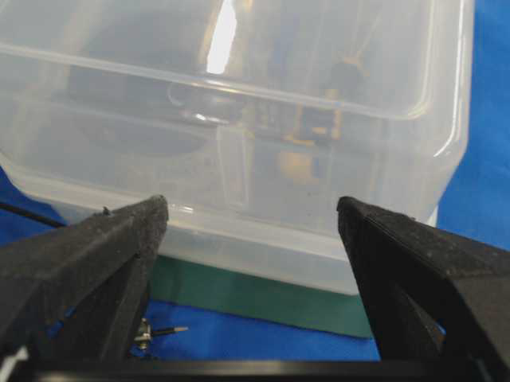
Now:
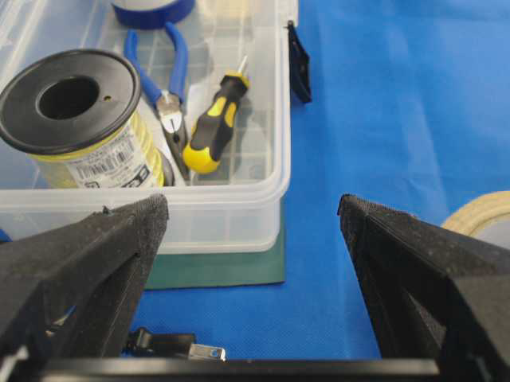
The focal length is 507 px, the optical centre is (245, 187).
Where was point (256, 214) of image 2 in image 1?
hidden
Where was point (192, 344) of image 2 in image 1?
out of view
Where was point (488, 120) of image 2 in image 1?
out of view
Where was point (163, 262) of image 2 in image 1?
[234, 281]
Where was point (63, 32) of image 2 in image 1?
out of view
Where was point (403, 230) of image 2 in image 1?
on the gripper
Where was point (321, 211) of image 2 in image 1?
hidden
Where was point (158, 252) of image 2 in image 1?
[231, 271]
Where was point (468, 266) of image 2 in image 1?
on the gripper
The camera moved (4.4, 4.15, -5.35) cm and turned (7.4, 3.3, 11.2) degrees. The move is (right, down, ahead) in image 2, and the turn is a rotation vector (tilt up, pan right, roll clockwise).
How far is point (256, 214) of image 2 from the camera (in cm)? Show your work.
Same point in image 1: hidden, so can't triangulate
Depth ~ 27.1 cm
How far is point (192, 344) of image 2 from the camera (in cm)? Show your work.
Same point in image 1: out of view, so can't triangulate
Depth ~ 28.2 cm
